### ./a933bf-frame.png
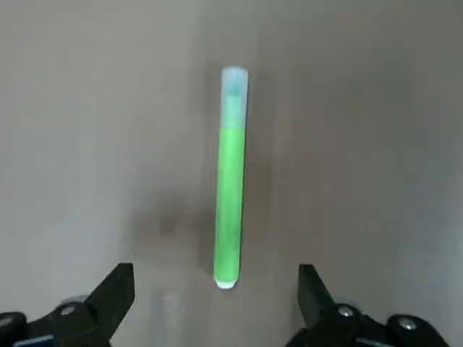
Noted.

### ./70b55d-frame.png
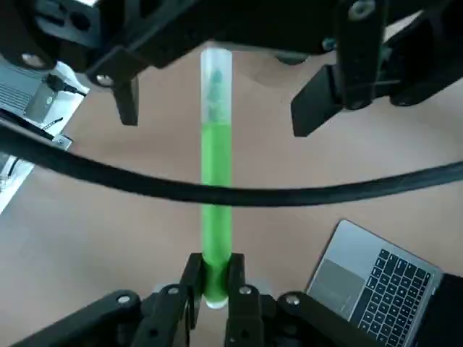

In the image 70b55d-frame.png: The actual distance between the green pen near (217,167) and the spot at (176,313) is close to 0.067 m.
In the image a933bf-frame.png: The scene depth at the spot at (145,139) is 0.174 m.
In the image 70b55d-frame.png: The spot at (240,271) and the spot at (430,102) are 0.648 m apart.
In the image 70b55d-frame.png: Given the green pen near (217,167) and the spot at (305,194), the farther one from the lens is the green pen near (217,167).
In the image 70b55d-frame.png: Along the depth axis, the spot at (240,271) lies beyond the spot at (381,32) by 0.049 m.
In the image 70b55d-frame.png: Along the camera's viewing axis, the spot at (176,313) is 0.095 m out.
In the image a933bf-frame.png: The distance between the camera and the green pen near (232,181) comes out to 0.170 m.
